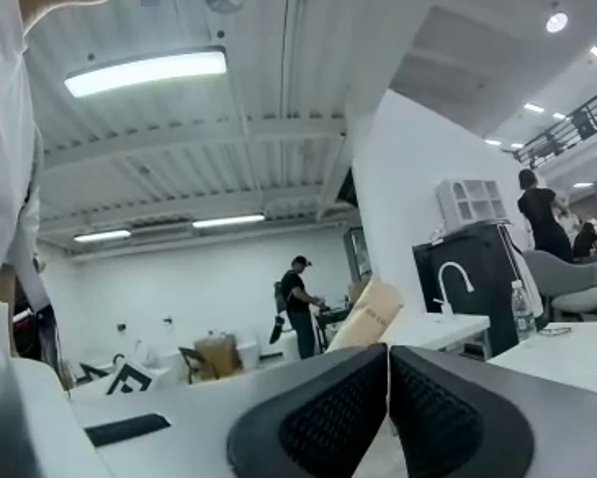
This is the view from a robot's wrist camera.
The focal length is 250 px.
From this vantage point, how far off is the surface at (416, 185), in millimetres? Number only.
2706

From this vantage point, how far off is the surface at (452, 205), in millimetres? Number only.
2578

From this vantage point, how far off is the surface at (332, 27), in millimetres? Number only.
1435

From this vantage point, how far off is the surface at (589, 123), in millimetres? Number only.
2538

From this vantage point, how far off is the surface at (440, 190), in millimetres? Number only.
2738

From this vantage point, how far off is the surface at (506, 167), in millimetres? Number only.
2870

